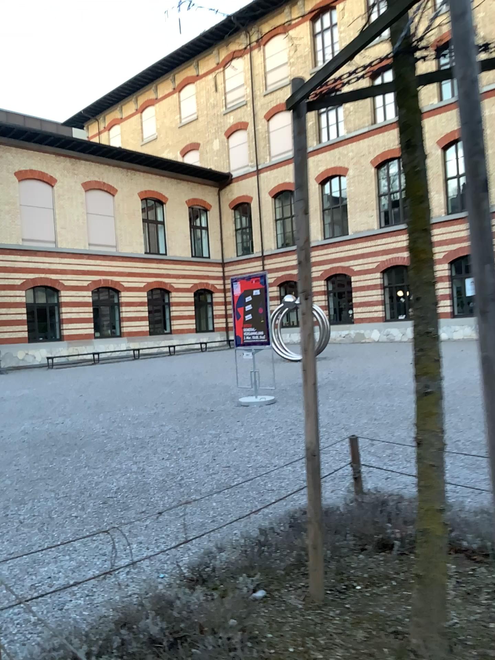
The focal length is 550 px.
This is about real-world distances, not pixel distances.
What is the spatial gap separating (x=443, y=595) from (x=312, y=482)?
29.7 inches

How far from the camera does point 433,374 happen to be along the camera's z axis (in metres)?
2.06

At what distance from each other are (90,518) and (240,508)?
1210 mm

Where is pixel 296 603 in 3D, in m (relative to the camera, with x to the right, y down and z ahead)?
(0.24, 1.34, 2.62)

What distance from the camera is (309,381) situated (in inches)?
104

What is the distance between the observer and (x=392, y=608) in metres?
2.60

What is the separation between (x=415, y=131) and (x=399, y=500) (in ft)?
7.78

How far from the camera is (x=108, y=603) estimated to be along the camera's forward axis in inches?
111

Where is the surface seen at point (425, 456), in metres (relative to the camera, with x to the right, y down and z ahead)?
(0.72, 0.54, 2.20)

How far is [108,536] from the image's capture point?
13.4ft

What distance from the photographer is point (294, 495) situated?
4.20 m

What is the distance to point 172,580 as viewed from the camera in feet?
9.40

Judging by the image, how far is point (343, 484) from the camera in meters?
4.15

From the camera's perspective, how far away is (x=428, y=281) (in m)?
2.10

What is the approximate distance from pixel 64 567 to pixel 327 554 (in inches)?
66.4

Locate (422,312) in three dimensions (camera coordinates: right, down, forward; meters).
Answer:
(0.67, -0.04, 2.08)
